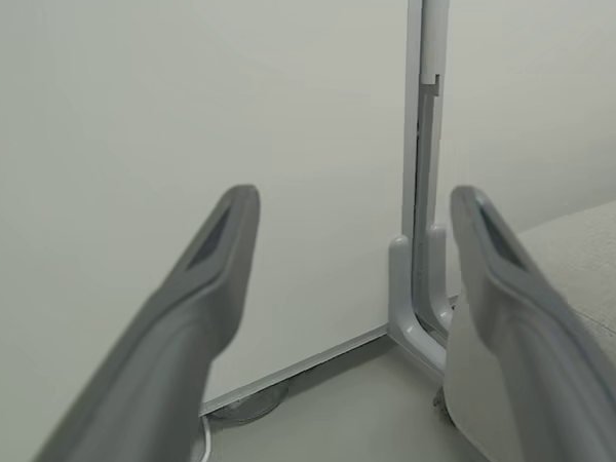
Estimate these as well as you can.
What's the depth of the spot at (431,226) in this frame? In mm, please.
861 mm
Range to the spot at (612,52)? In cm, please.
91.0 cm
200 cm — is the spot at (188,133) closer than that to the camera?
yes
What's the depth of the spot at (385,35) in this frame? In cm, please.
67.8 cm
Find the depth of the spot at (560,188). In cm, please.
99.5 cm
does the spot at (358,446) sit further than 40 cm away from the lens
yes
